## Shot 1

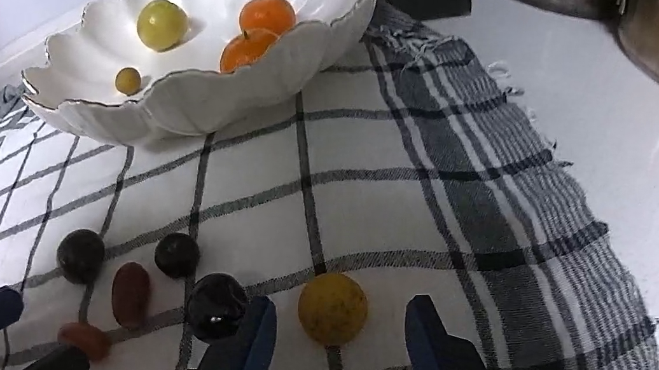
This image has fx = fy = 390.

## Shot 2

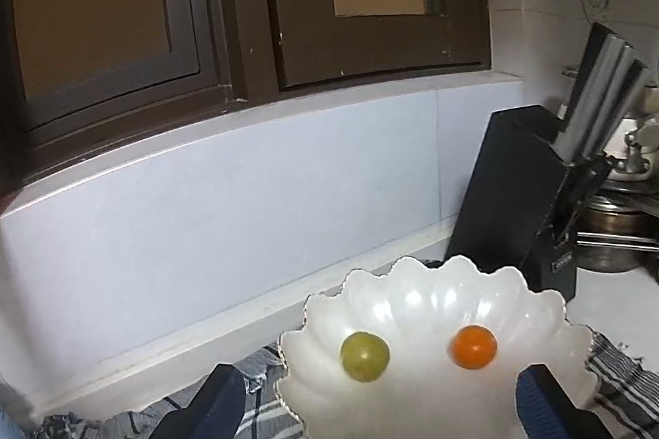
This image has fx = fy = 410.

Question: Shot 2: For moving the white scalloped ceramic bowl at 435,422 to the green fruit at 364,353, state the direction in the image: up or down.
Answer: Up

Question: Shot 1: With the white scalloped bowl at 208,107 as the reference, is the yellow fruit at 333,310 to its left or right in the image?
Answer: Right

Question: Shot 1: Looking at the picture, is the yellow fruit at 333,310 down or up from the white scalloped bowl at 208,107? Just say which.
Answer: Down

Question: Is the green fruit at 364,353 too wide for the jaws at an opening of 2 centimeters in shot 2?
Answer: Yes

